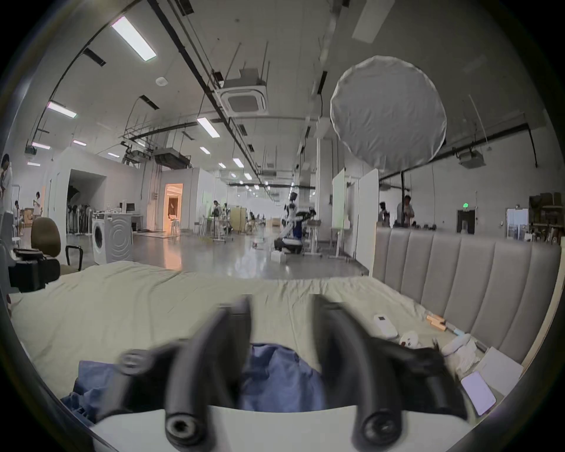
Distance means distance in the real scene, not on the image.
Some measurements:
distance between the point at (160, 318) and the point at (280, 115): 7.10 m
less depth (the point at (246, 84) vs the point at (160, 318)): the point at (160, 318)
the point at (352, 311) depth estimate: 0.61 m
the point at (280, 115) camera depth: 5.71 m
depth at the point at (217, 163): 7.61 m
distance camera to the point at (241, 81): 2.38 m
